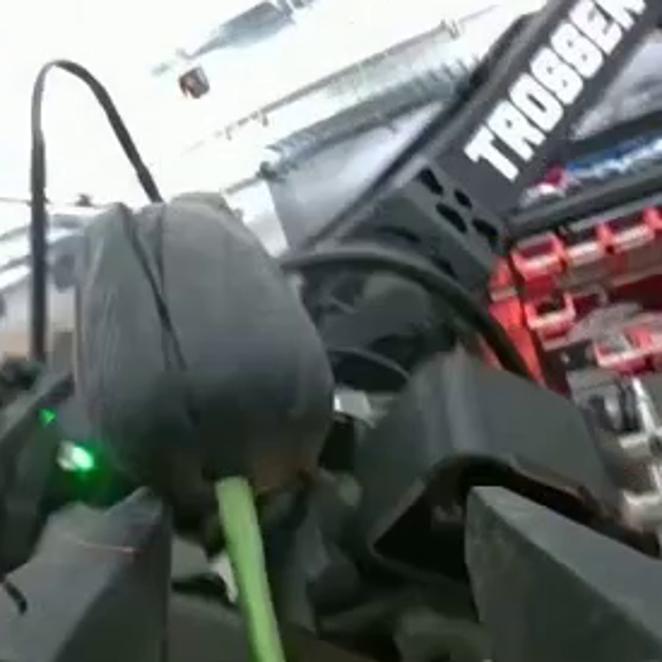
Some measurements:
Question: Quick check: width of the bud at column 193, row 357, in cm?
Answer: I'd estimate 3.8 centimeters.

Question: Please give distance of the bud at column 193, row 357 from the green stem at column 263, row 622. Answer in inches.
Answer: My estimate is 1.4 inches.

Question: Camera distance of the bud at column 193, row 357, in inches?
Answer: That's 4.2 inches.

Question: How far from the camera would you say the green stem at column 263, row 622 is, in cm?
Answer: That's 10.3 centimeters.

